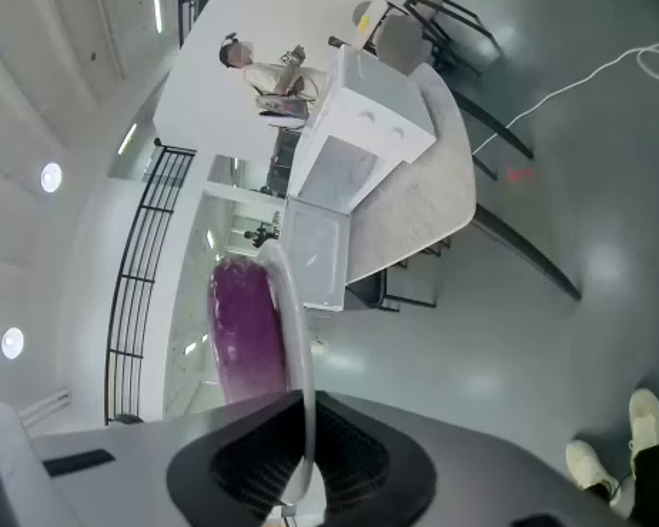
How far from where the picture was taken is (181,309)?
3.659 meters

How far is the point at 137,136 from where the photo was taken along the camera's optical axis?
3.729 metres

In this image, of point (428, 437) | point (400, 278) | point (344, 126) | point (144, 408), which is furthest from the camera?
point (144, 408)

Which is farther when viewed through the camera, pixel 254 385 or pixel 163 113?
pixel 163 113

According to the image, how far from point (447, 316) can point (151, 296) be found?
443.0cm

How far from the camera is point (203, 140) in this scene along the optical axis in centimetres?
360.6

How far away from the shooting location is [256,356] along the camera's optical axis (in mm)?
110

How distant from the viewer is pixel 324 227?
756mm

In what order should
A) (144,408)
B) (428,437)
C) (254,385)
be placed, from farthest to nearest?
1. (144,408)
2. (254,385)
3. (428,437)

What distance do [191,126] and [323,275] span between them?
4.401 metres

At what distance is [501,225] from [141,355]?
4.932 metres

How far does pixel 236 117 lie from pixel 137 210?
262.6 cm

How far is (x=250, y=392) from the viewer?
4.25 inches

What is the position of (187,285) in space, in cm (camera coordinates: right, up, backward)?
(-287.0, -39.3, -383.9)

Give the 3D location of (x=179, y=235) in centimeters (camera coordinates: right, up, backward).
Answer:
(-282.0, 59.1, -355.9)

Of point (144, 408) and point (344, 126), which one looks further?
point (144, 408)

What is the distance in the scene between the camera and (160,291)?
10.709 feet

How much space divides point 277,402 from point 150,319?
450.5 centimetres

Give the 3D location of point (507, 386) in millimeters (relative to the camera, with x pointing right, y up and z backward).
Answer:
(819, -528, -732)

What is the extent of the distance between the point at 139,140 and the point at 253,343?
6456mm

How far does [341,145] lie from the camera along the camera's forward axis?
832 mm

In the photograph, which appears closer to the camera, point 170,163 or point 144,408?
point 144,408

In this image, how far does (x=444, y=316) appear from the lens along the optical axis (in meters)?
1.181
